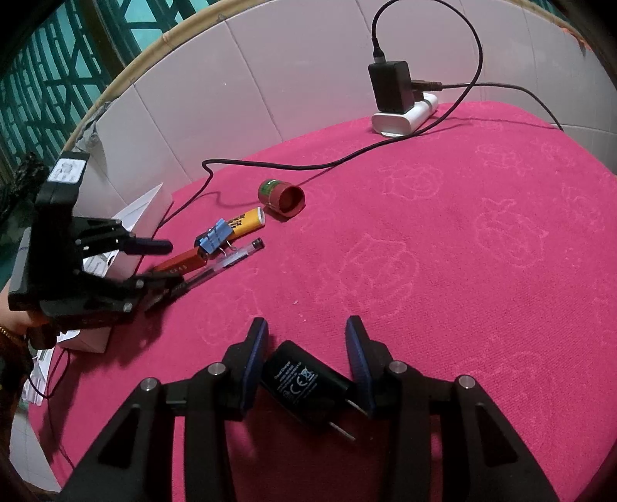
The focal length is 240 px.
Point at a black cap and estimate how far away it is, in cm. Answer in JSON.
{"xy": [259, 243], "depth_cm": 19.9}
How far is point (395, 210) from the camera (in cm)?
17.3
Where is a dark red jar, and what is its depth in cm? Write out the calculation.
Pixel: (284, 197)
Edges: (274, 211), (288, 182)
Size in the image = √((288 - 274)² + (211 - 182)²) = 32 px
Real size ≈ 2.8 cm
Distance = focal length · real size / size in the image = 240 · 2.8 / 32 = 21.0 cm
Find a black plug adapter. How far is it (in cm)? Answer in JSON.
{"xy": [305, 386], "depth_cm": 9.4}
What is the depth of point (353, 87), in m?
0.30
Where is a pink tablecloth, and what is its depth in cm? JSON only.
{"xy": [463, 270], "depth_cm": 12.0}
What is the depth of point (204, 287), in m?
0.20
